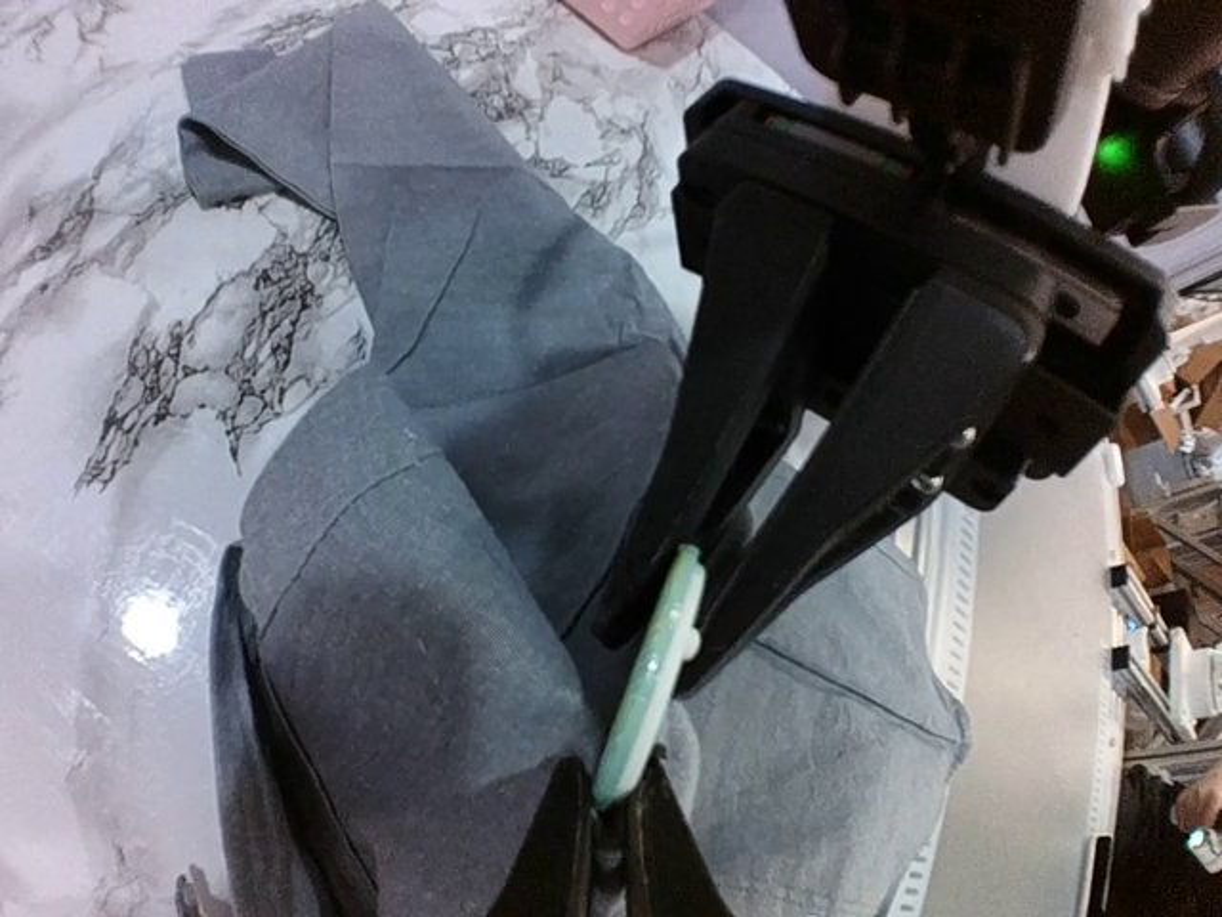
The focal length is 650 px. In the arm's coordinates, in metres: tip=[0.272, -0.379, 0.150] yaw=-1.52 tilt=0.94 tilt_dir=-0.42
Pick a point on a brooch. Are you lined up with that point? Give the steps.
Brooch: at (650, 669)
Spot straight below the gripper: (400, 727)
Error right in the picture ≈ -0.001 m
Error up in the picture ≈ 0.018 m
Picture right, in the arm's axes = (cos(yaw), sin(yaw)) = (cos(-1.52), sin(-1.52)) = (0.051, -0.999)
Picture up, in the arm's axes = (-sin(yaw), cos(yaw)) = (0.999, 0.051)
Move = error right * picture right + error up * picture up = -0.001 * (0.051, -0.999) + 0.018 * (0.999, 0.051) = (0.018, 0.002) m
Goal = tip + move = (0.272, -0.379) + (0.018, 0.002) = (0.290, -0.377) m
Distance to move = sqrt(0.018^2 + 0.002^2) = 0.018 m
Lined up (within 0.02 m)? 0.018 < 0.02, so yes
